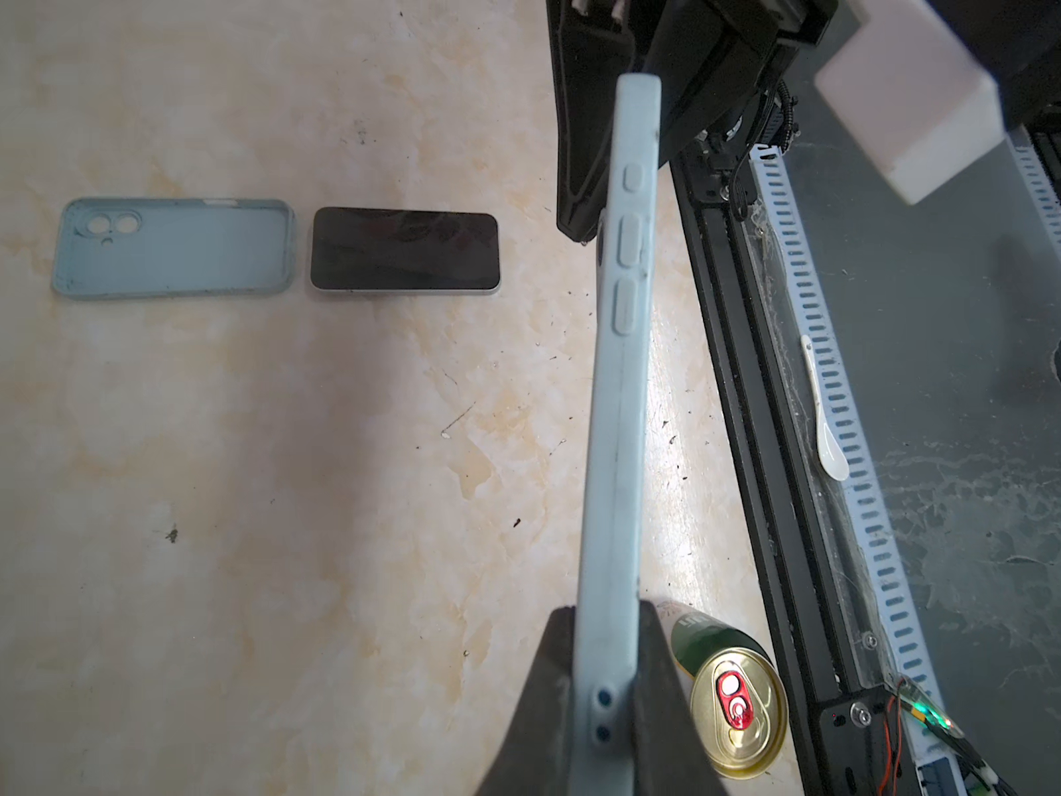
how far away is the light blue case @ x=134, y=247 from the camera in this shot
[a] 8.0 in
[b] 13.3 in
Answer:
[b] 13.3 in
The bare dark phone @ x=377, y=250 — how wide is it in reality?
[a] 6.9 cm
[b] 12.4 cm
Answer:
[a] 6.9 cm
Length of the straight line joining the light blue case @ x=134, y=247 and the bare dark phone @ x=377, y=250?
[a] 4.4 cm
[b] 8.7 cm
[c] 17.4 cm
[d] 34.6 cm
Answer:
[c] 17.4 cm
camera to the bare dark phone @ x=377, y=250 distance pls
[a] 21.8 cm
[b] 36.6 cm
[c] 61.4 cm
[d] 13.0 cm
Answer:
[b] 36.6 cm
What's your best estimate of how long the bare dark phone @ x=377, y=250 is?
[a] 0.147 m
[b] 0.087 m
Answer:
[a] 0.147 m
